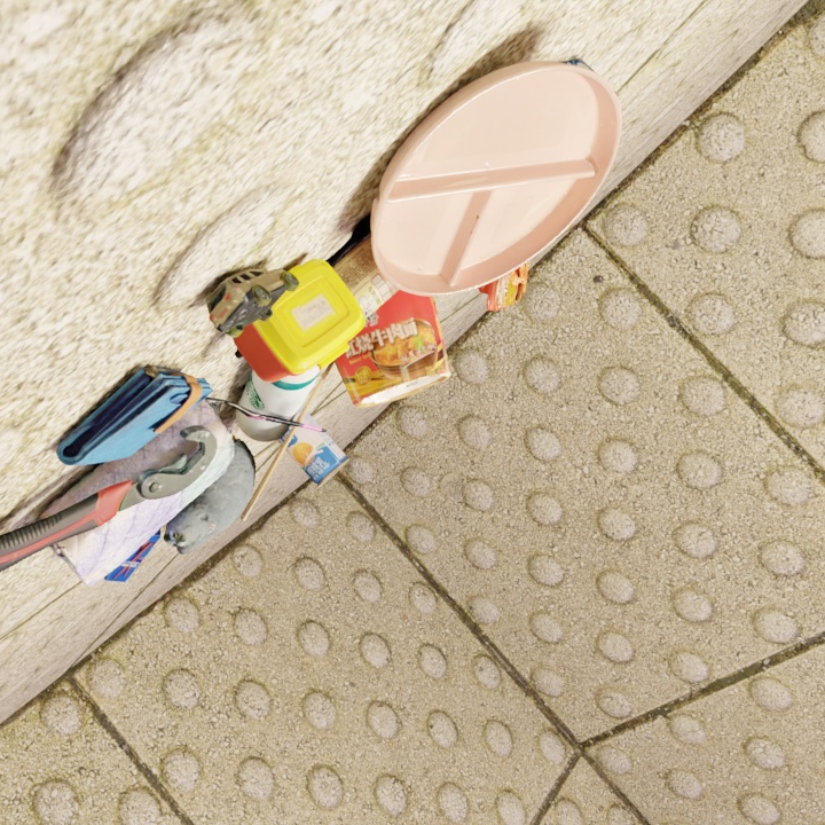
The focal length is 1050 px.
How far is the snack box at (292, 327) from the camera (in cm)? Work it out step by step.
Edge pixels: (343, 281), (260, 378)
Physical size ≈ 10.7 cm
Apparent size = sqrt((343 - 260)^2 + (378 - 281)^2) = 128 px
Distance = focal length * physical size / apparent size = 1050 * 10.7 / 128 = 87.8 cm
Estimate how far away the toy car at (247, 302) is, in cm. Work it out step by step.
Edge pixels: (209, 318), (290, 271)
Physical size ≈ 6.9 cm
Apparent size = sqrt((290 - 209)^2 + (318 - 271)^2) = 94 px
Distance = focal length * physical size / apparent size = 1050 * 6.9 / 94 = 77.1 cm
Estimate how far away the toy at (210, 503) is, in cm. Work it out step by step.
Edge pixels: (253, 457), (177, 550)
Physical size ≈ 13.8 cm
Apparent size = sqrt((253 - 177)^2 + (550 - 457)^2) = 120 px
Distance = focal length * physical size / apparent size = 1050 * 13.8 / 120 = 120.8 cm
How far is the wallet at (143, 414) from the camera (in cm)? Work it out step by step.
Edge pixels: (66, 465), (186, 374)
Physical size ≈ 12.0 cm
Apparent size = sqrt((186 - 66)^2 + (465 - 374)^2) = 151 px
Distance = focal length * physical size / apparent size = 1050 * 12.0 / 151 = 83.4 cm
